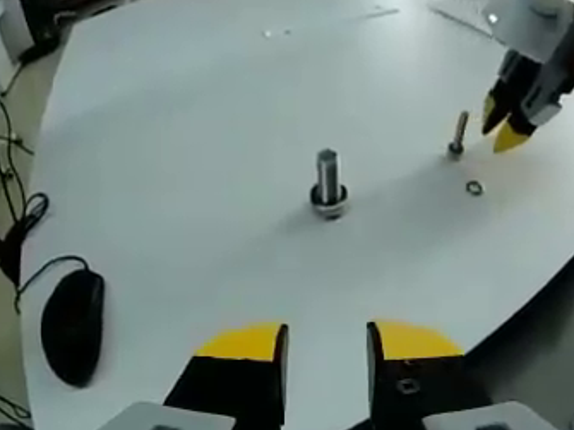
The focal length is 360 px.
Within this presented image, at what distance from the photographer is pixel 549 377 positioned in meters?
0.220

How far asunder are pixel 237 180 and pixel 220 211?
0.146ft

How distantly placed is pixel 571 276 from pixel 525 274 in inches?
2.25

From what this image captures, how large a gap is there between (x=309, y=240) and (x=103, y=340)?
217mm

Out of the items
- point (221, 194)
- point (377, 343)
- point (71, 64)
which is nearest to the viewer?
point (377, 343)

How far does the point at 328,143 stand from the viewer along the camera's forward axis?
16.33 inches

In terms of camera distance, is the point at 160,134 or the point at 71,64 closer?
the point at 160,134

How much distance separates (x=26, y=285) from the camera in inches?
12.84

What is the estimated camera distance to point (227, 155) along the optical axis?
0.422 m

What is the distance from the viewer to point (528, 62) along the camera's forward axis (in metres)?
0.278

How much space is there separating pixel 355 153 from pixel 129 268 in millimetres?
274

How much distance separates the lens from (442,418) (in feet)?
0.204

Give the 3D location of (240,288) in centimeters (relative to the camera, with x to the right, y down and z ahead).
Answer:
(-4.1, 6.5, 31.3)

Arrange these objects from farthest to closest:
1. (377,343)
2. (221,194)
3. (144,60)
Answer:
(144,60)
(221,194)
(377,343)

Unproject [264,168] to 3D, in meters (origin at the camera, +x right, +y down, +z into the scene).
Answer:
(-0.025, -0.051, 0.401)

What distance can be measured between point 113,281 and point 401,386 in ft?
1.047

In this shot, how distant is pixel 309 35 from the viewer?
0.605 m

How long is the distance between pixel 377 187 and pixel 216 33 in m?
0.503

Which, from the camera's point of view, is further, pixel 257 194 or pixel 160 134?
pixel 160 134

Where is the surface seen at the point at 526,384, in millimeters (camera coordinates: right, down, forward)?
(186, 147, 222)

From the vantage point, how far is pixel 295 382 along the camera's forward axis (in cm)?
25.7

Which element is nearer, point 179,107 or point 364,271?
point 364,271

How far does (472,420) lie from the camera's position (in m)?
0.059
